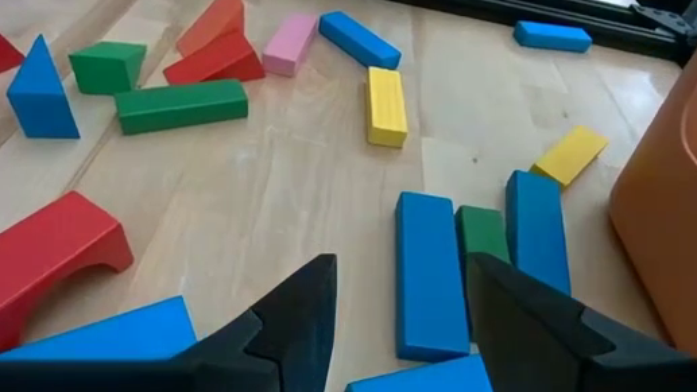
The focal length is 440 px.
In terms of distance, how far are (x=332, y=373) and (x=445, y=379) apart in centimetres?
4.7

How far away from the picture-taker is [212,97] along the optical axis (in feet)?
0.881

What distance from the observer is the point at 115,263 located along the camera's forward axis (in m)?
0.192

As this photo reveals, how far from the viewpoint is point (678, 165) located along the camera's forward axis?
21.1 cm

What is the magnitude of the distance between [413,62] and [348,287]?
0.751ft

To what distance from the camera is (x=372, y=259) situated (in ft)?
0.740

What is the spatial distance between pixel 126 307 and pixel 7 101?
0.530 feet

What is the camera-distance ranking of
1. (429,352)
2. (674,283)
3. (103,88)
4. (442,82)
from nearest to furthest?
1. (429,352)
2. (674,283)
3. (103,88)
4. (442,82)

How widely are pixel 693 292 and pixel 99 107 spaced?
0.337 meters

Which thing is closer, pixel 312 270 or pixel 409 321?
pixel 312 270

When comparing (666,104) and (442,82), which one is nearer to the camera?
(666,104)

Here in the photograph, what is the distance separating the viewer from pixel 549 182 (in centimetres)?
27.0

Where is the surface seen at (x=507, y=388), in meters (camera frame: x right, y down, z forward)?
(0.030, 0.036, 0.081)

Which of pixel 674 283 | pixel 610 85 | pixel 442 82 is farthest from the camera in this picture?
pixel 610 85

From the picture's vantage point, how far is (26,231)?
0.561 ft

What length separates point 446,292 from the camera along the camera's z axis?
8.06 inches

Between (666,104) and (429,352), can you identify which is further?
(666,104)

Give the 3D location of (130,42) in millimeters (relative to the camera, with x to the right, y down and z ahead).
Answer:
(-158, -111, 318)

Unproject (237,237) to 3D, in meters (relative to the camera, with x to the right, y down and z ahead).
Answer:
(-0.056, 0.021, 0.221)

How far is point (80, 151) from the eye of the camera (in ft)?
0.792

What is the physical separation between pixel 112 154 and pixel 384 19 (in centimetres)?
27.8

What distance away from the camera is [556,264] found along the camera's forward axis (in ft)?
0.745

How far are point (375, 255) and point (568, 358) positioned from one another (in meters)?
0.168
